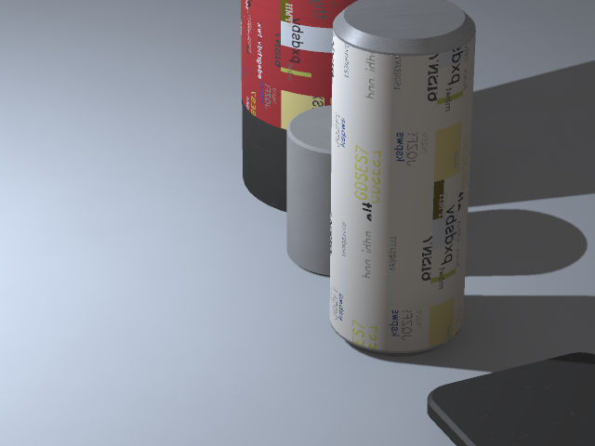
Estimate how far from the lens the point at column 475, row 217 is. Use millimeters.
~954 mm

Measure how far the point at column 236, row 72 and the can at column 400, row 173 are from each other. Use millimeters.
~299 mm

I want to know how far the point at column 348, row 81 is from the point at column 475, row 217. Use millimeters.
~170 mm

